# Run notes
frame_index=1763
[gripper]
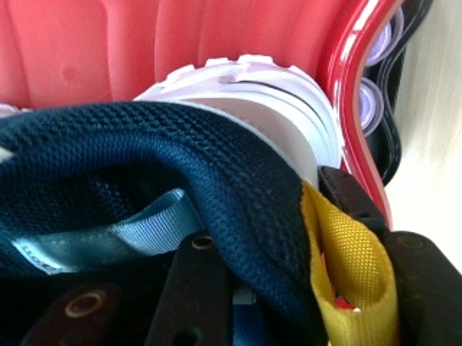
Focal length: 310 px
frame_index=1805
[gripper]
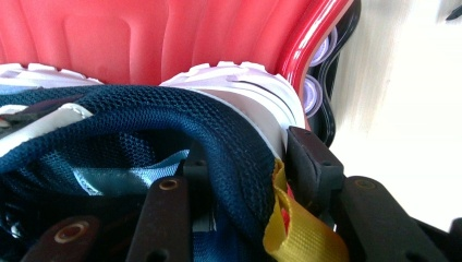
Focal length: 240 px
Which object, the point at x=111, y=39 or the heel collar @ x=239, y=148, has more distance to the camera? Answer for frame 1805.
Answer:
the point at x=111, y=39
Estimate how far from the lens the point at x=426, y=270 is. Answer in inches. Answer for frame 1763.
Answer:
2.4 inches, roughly.
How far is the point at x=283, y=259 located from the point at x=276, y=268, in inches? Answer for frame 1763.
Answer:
~0.1 inches
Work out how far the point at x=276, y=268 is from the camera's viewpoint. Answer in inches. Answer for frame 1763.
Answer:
Its depth is about 2.7 inches.
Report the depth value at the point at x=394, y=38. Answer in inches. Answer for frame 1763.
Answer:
About 10.5 inches from the camera.
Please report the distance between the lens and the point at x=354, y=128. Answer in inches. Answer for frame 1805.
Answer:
Around 16.8 inches.
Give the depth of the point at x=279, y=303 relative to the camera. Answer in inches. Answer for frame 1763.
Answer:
The camera is 2.6 inches from the point at x=279, y=303.
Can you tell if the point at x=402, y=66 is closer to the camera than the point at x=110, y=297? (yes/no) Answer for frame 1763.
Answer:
No.
